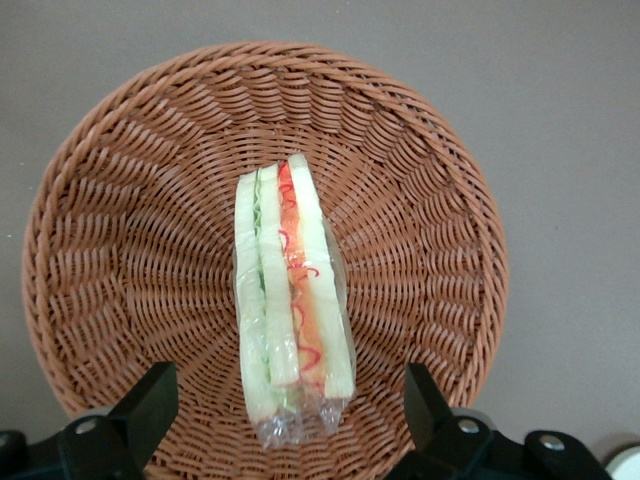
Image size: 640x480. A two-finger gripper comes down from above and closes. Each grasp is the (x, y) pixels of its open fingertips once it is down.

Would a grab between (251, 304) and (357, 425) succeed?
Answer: No

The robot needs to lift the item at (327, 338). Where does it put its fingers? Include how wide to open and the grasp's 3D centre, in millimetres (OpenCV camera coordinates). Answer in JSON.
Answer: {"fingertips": [[219, 339], [370, 280]], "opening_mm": 81, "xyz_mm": [-14, 32, 192]}

